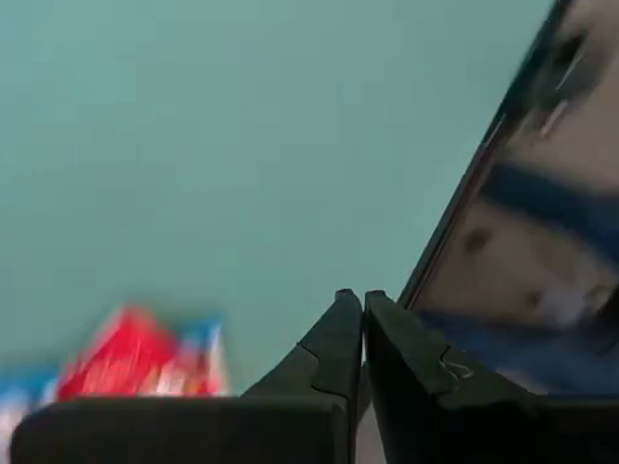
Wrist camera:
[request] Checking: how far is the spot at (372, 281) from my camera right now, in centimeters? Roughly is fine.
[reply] 29
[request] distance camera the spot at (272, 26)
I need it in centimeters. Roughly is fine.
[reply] 24
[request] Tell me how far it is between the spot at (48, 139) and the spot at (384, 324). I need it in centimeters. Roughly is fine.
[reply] 21
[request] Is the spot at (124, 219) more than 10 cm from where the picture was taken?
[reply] yep
